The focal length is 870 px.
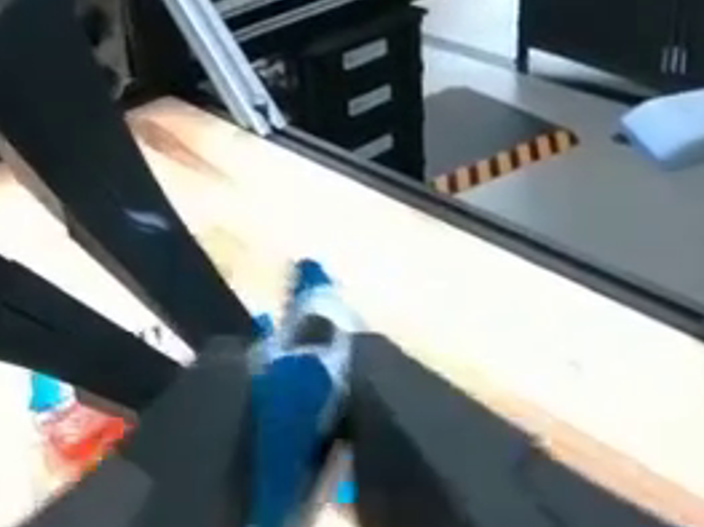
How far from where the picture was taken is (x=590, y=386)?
326 millimetres

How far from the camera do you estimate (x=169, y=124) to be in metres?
0.551

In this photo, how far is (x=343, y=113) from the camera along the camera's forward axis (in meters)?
0.692

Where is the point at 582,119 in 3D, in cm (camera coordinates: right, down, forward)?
(59.6, -38.7, 240.5)

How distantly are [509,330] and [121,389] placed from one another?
247mm

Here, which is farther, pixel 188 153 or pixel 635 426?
pixel 188 153

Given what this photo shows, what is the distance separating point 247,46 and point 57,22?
516mm

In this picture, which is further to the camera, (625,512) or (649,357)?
(649,357)

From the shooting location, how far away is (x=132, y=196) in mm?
128

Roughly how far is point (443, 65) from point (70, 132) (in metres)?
2.792

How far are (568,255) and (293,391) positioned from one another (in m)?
0.304

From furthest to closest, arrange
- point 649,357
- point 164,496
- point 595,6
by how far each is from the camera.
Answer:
point 595,6 → point 649,357 → point 164,496

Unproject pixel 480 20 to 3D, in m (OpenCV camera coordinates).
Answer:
(0.411, -0.808, 2.928)

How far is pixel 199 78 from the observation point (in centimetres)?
58.1

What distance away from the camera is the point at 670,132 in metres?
0.660

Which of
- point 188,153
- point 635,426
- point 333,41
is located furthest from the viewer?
point 333,41

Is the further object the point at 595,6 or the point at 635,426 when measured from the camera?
the point at 595,6

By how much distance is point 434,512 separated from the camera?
7.3 centimetres

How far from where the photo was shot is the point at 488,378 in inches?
13.09

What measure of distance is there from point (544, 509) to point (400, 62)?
671 millimetres

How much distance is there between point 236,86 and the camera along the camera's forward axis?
0.533m

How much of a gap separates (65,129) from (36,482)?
0.213m

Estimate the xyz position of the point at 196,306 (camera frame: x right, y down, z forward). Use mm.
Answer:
(-24, 6, 130)
